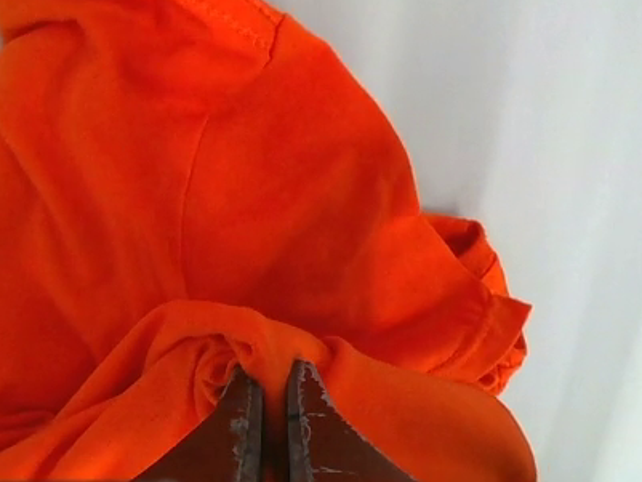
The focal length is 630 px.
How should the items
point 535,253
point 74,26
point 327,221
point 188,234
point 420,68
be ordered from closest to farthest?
point 74,26 < point 188,234 < point 327,221 < point 420,68 < point 535,253

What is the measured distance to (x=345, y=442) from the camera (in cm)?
9.1

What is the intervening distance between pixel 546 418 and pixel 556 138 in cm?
17.8

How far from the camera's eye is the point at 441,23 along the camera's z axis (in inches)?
9.75

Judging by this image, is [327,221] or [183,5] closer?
[183,5]

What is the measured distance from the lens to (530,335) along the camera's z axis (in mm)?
345

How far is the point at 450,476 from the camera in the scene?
0.207 metres

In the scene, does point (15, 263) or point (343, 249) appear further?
point (343, 249)

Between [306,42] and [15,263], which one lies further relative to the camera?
[306,42]

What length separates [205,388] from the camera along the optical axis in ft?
0.496

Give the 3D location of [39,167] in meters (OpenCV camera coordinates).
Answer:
(-0.074, -0.019, 0.163)

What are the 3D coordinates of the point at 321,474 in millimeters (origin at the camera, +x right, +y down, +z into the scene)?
(0, 30, 78)

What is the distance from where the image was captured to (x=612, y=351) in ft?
1.336

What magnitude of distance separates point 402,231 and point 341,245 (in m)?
0.027

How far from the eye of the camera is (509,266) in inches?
12.45

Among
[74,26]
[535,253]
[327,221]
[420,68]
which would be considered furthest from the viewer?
[535,253]

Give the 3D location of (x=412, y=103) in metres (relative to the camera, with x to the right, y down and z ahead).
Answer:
(0.035, -0.053, 0.251)

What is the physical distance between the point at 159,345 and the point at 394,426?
0.263 feet

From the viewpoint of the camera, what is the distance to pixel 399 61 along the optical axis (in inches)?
9.52

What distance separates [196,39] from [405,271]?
10.6 centimetres

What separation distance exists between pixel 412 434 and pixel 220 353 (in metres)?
0.079

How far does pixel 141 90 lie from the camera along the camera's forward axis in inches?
6.84

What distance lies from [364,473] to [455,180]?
0.692 ft
